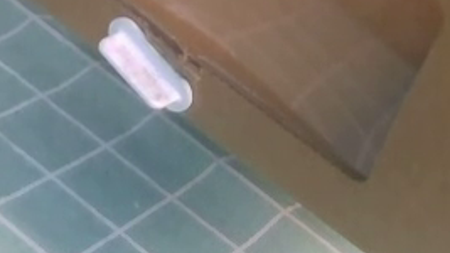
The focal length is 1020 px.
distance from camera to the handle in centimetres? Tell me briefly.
Roughly 34.9 centimetres.
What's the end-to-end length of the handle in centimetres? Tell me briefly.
3.8 centimetres, roughly.
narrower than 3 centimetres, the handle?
yes
